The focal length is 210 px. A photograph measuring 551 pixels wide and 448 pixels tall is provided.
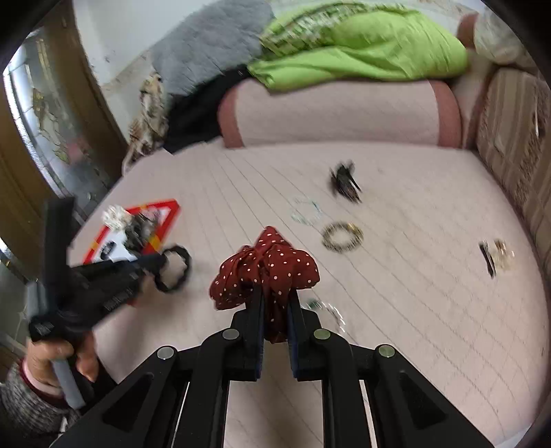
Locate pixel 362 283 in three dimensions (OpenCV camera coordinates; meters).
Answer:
(0.119, 0.060, 0.254)

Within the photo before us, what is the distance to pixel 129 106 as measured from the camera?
919 millimetres

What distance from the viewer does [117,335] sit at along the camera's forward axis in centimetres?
26.6

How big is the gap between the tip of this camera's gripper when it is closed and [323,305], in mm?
143

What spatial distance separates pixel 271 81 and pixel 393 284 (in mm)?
578

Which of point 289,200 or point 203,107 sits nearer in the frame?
point 289,200

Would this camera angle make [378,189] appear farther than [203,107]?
No

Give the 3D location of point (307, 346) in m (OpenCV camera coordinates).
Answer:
(0.013, 0.040, 0.070)

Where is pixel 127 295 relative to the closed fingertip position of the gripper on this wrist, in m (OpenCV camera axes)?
(-0.122, 0.012, 0.014)

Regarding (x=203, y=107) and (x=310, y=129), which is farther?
(x=203, y=107)

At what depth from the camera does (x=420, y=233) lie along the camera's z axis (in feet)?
0.898

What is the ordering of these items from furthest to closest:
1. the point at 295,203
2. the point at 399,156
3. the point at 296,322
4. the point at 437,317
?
the point at 399,156 > the point at 295,203 > the point at 437,317 > the point at 296,322

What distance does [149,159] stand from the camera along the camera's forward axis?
31.03 inches

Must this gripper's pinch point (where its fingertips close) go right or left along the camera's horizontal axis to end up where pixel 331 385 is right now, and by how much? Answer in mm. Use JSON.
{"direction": "right", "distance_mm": 16}

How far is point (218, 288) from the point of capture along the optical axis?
124 mm

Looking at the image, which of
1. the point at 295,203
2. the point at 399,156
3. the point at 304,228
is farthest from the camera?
the point at 399,156

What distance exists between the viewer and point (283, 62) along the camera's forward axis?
1.496ft

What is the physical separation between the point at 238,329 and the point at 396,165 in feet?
1.558

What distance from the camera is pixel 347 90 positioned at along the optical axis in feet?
1.491

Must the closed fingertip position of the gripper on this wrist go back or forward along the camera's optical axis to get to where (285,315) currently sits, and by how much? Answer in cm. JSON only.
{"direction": "back", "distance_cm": 2.8}

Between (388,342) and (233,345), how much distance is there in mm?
207

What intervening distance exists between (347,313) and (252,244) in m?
0.187

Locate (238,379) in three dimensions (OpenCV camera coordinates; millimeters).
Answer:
(-12, 51, 63)

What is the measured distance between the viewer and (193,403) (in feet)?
0.135

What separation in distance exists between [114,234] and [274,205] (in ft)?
1.501

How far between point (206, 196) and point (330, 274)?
1.123ft

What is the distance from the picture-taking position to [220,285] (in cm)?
12.3
